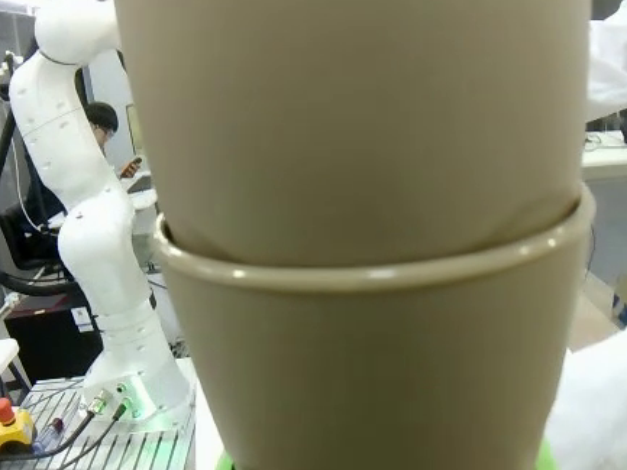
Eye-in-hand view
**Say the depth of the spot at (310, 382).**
Looks like 2.7 in.

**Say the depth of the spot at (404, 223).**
Looks like 2.4 in.

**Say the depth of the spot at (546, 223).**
Looks like 2.6 in.

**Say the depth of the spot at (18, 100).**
Looks like 27.5 in.

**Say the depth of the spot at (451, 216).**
Looks like 2.4 in.

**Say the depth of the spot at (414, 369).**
Looks like 2.6 in.

